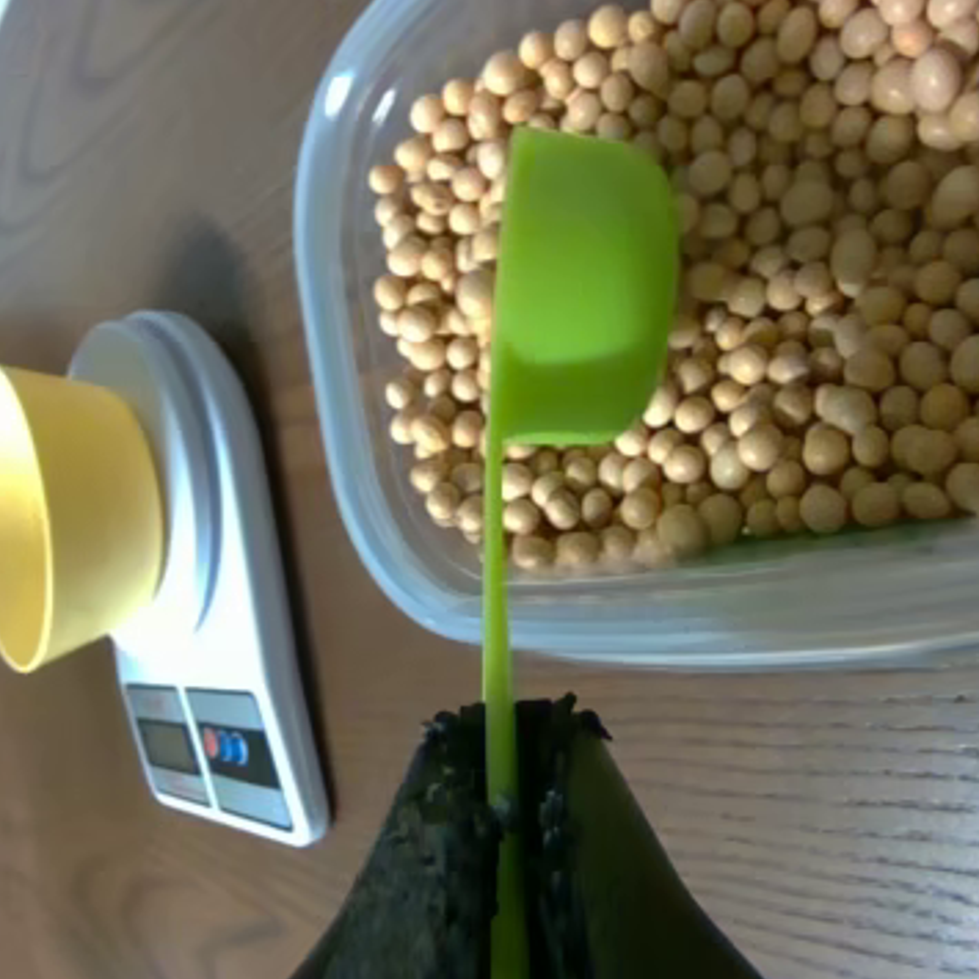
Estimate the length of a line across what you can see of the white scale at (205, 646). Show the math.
Real size ≈ 21.5 cm
Edges: (142, 312), (239, 827)
Size in pixels = sqrt((239 - 142)^2 + (827 - 312)^2) = 524 px
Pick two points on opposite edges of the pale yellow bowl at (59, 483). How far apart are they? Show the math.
Real size ≈ 10.1 cm
Edges: (48, 375), (76, 650)
Size in pixels = sqrt((76 - 48)^2 + (650 - 375)^2) = 276 px
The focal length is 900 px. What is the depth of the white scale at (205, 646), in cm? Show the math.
Distance from the camera = focal length * real size / size in pixels = 900 * 21.5 / 524 = 36.9 cm
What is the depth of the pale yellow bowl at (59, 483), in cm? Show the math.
Distance from the camera = focal length * real size / size in pixels = 900 * 10.1 / 276 = 32.9 cm
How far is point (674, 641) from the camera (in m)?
0.124
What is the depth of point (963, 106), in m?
0.118
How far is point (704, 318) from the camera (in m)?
0.148
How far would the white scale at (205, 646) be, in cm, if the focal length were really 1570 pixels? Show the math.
Distance from the camera = focal length * real size / size in pixels = 1570 * 21.5 / 524 = 64.4 cm
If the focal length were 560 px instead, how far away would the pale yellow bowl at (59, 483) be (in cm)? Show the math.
Distance from the camera = focal length * real size / size in pixels = 560 * 10.1 / 276 = 20.5 cm
